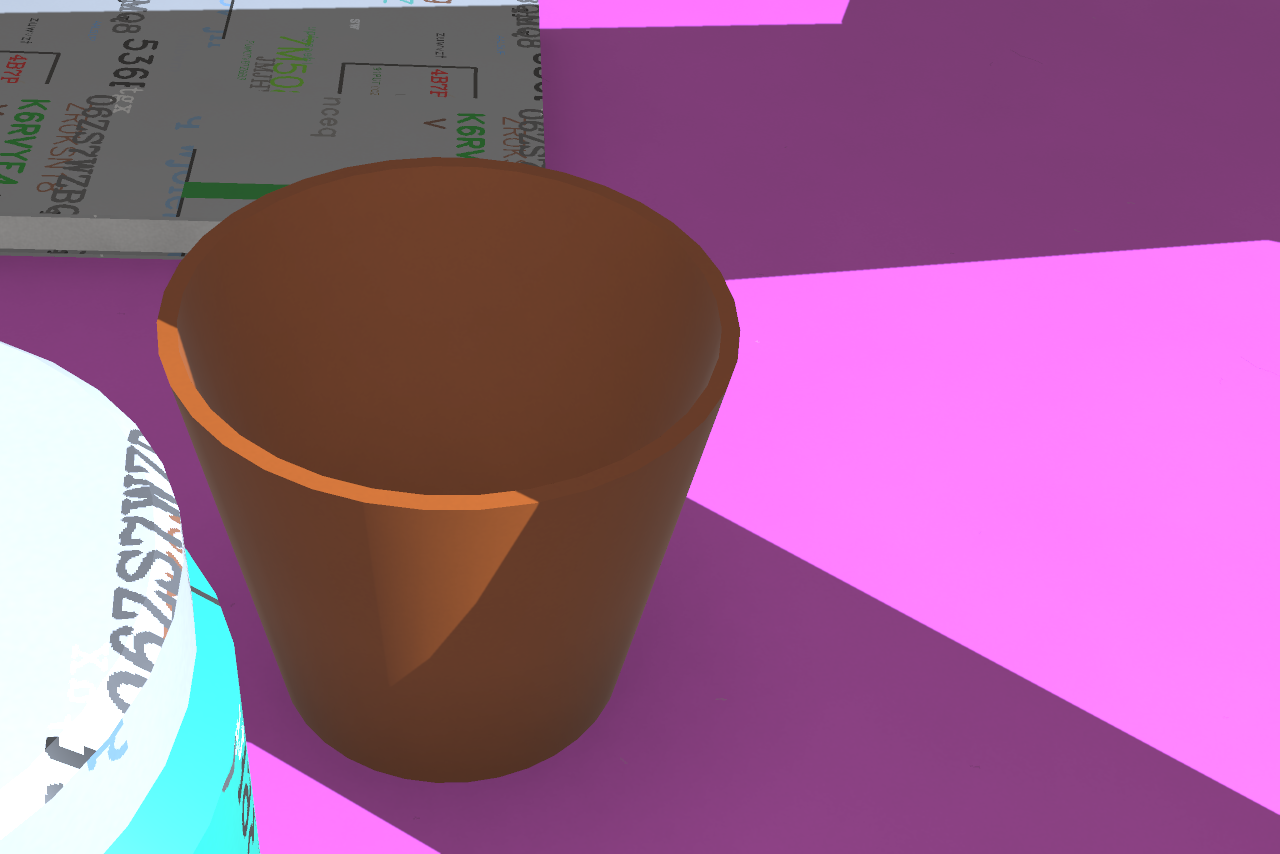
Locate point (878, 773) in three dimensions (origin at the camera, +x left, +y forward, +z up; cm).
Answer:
(-4.3, 30.2, -6.3)

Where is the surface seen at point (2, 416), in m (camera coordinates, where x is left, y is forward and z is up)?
(0.056, 0.147, 0.001)

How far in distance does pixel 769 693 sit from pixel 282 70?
0.769 ft

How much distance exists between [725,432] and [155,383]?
0.415 ft

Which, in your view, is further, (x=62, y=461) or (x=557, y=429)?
(x=557, y=429)

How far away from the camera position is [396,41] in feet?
1.534

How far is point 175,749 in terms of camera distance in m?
0.141

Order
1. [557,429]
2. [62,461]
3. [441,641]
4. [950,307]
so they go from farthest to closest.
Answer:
[950,307] → [557,429] → [441,641] → [62,461]

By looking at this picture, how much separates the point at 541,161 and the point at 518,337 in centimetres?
12.3

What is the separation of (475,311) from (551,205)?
27 millimetres

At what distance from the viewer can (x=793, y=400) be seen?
1.248ft

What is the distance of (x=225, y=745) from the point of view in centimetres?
14.5

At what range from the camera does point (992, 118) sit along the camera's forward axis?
485mm

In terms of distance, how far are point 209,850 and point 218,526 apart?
0.202 metres

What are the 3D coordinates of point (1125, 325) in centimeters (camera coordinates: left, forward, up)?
(-12.0, 41.2, 2.5)

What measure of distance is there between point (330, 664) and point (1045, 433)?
0.182 metres

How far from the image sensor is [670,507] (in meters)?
0.262

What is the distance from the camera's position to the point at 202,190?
40.5 cm

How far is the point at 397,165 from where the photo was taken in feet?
0.971

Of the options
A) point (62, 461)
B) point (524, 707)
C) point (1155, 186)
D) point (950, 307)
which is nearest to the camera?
point (62, 461)

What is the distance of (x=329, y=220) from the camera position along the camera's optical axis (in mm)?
294

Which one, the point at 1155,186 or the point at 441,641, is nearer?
the point at 441,641
